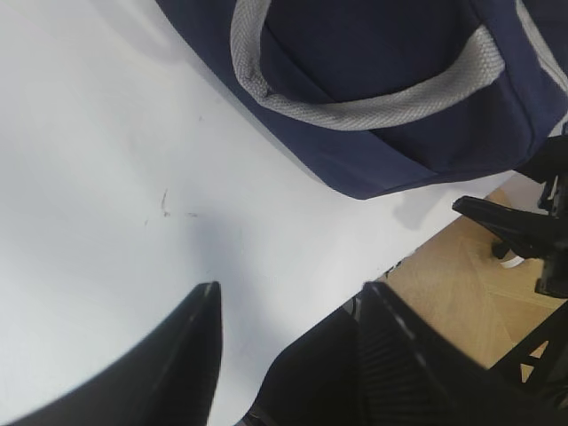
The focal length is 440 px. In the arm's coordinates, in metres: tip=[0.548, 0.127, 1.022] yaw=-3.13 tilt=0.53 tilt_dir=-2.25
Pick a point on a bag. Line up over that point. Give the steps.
Bag: pixel (391, 95)
Where the gripper would land: (180, 247)
Error right in the picture: about 0.076 m
Error up in the picture: about 0.084 m
Picture right, in the arm's axes = (cos(yaw), sin(yaw)) = (cos(-3.13), sin(-3.13)) = (-1.000, -0.012)
Picture up, in the arm's axes = (-sin(yaw), cos(yaw)) = (0.012, -1.000)
Move = error right * picture right + error up * picture up = 0.076 * (-1.000, -0.012) + 0.084 * (0.012, -1.000) = (-0.075, -0.085) m
New position = tip + move = (0.548, 0.127) + (-0.075, -0.085) = (0.473, 0.042) m
Distance to move = sqrt((-0.075)^2 + (-0.085)^2) = 0.113 m
Lined up already (within 0.02 m)? 0.113 >= 0.02, so no
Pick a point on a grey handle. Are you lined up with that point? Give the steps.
Grey handle: pixel (480, 64)
Where the gripper would land: (180, 247)
Error right in the picture: about 0.082 m
Error up in the picture: about 0.085 m
Picture right, in the arm's axes = (cos(yaw), sin(yaw)) = (cos(-3.13), sin(-3.13)) = (-1.000, -0.012)
Picture up, in the arm's axes = (-sin(yaw), cos(yaw)) = (0.012, -1.000)
Move = error right * picture right + error up * picture up = 0.082 * (-1.000, -0.012) + 0.085 * (0.012, -1.000) = (-0.081, -0.086) m
New position = tip + move = (0.548, 0.127) + (-0.081, -0.086) = (0.467, 0.041) m
Distance to move = sqrt((-0.081)^2 + (-0.086)^2) = 0.118 m
Lined up (within 0.02 m)? 0.118 >= 0.02, so no
